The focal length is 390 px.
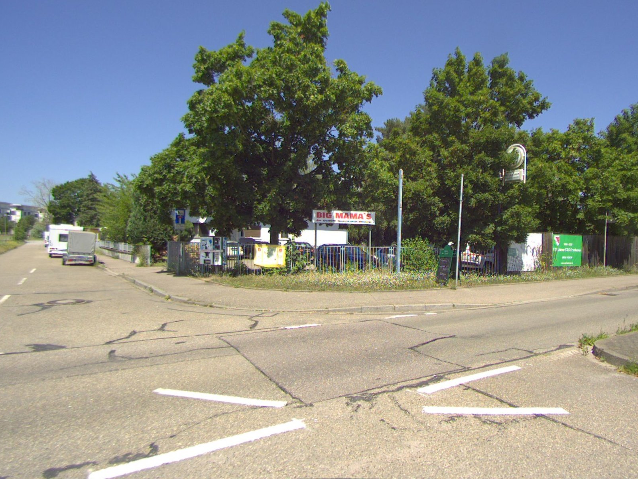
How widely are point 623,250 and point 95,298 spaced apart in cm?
2566

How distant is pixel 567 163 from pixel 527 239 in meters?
6.17

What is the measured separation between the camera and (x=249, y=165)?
53.4ft

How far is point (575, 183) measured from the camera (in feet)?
63.8

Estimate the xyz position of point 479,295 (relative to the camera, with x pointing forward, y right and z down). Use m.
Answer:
(11.03, 4.61, 1.56)

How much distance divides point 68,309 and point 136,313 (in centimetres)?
180

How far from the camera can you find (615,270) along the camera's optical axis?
62.4 feet

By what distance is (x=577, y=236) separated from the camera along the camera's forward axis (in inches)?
762

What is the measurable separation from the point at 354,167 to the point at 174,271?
9030mm

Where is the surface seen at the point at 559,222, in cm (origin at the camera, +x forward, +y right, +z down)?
(2114, 1343, -91)

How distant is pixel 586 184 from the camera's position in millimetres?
21786

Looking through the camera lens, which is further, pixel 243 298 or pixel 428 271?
pixel 428 271

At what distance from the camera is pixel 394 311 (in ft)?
29.6

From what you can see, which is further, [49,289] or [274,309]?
[49,289]

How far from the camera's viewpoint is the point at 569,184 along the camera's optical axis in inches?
753

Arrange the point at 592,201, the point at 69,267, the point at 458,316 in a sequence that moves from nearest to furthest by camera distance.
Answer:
1. the point at 458,316
2. the point at 592,201
3. the point at 69,267

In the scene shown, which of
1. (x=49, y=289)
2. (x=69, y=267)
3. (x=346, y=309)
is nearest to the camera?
(x=346, y=309)

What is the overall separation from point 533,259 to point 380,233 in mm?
33851

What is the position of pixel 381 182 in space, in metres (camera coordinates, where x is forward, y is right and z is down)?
(16.22, 2.62, -2.29)

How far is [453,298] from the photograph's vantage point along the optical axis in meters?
10.2

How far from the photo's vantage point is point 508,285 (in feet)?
42.6

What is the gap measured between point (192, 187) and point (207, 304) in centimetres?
523

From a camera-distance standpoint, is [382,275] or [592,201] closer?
[382,275]
